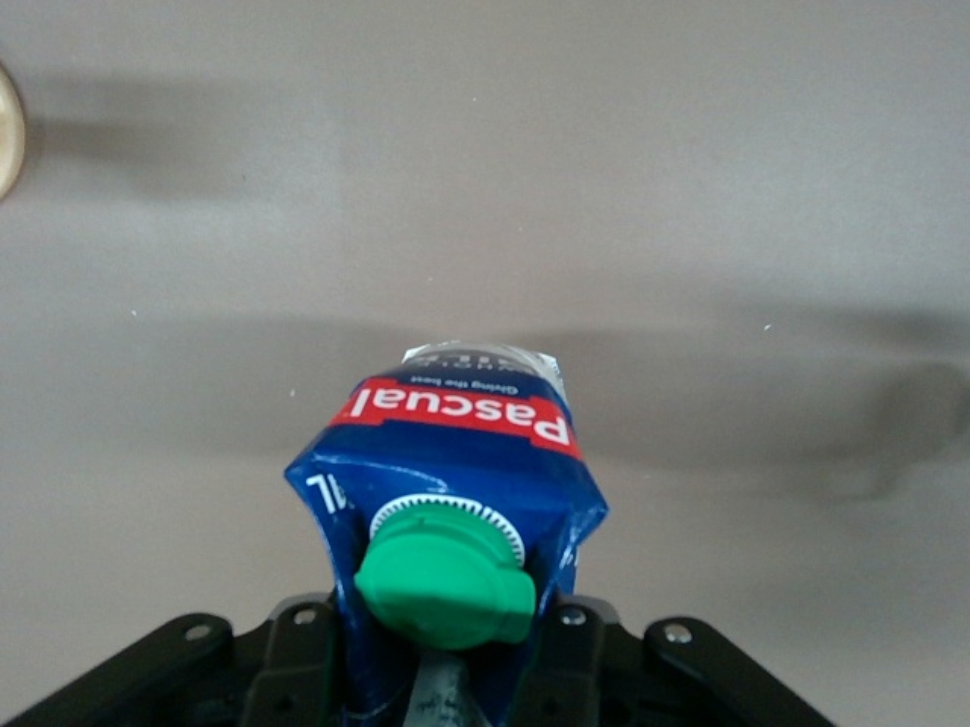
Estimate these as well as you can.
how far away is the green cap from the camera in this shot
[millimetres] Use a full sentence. The distance between the camera and the green cap comes out to 115 mm.
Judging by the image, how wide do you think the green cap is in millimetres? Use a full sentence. The breadth of the green cap is about 36 mm.
